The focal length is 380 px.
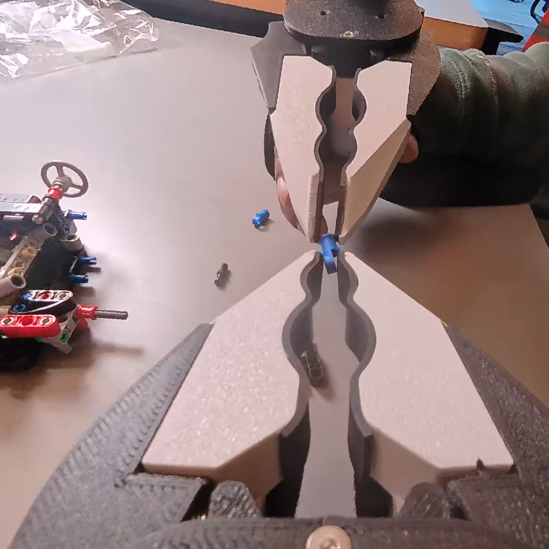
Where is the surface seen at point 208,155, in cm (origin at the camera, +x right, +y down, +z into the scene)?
(-5.6, -10.6, 36.0)

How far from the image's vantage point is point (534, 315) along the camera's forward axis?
236 millimetres

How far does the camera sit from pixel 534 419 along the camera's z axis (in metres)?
0.065

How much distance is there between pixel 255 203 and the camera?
0.314 metres

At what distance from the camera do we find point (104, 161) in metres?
0.343

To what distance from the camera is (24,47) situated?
0.465m

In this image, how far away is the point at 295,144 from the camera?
0.165 metres

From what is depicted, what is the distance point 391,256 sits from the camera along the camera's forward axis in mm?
275

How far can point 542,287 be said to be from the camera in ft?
0.835

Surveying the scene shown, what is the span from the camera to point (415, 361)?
0.265 feet
